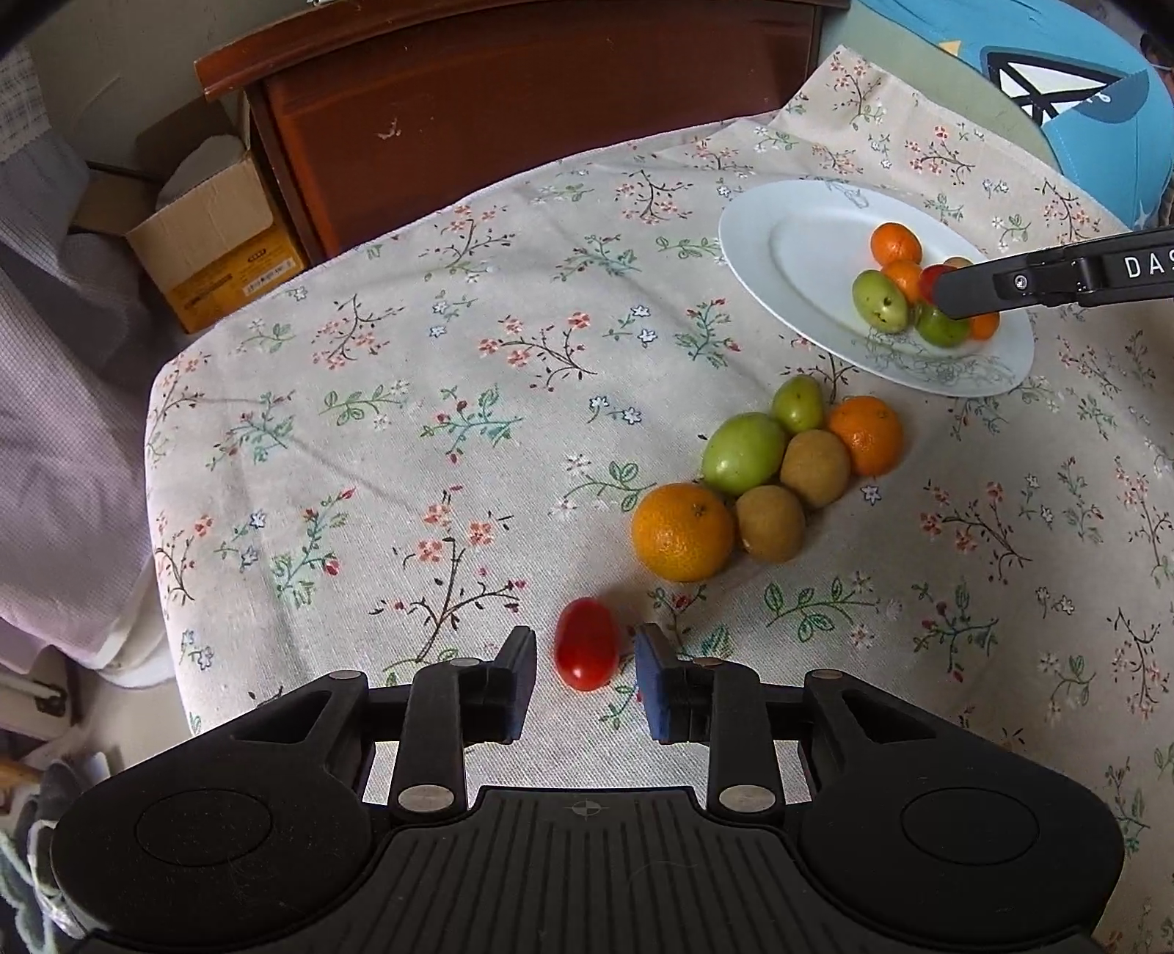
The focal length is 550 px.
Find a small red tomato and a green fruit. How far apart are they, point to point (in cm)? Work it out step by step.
Small red tomato: at (585, 652), depth ≈ 16.0 cm
Green fruit: at (742, 452), depth ≈ 19.2 cm
Offset across the image ≈ 8.5 cm
Depth offset = 19.2 − 16.0 = 3.2 cm
Distance = √(offset across the image² + depth offset²) = √(8.5² + 3.2²) = 9.1 cm
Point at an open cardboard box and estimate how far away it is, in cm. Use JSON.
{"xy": [213, 243], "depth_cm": 33.5}
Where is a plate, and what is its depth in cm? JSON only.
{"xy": [771, 243], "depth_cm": 28.1}
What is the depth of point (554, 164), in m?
0.33
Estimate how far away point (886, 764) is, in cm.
6.2
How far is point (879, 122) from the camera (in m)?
0.33
